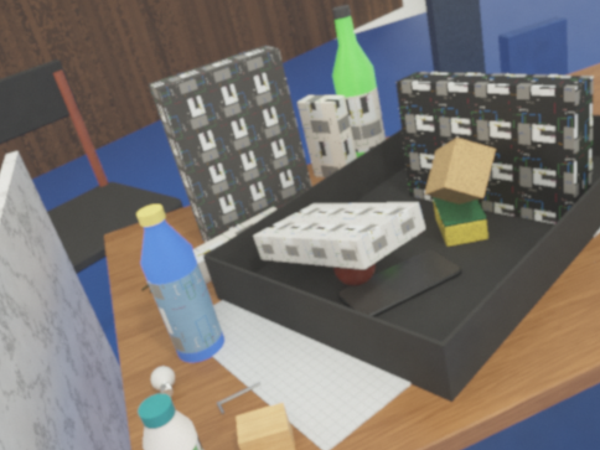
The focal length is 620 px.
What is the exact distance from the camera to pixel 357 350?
2.334 ft

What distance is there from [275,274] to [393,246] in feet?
0.772

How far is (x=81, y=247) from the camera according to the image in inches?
62.02

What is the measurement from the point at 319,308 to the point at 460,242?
0.886ft

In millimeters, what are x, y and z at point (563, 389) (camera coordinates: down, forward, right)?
(170, 628, 271)

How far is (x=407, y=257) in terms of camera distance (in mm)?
888

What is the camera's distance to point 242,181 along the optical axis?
3.379ft

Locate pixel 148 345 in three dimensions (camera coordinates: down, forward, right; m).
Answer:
(0.164, 0.850, -0.207)

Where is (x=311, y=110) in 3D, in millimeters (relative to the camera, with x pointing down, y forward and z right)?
(-211, 1149, 22)

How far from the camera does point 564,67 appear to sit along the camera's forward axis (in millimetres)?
1931

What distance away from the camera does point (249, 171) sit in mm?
1030

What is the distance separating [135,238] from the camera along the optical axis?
3.817 ft

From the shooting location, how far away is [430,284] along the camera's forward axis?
803 mm

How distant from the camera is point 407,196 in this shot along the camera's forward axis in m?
1.056
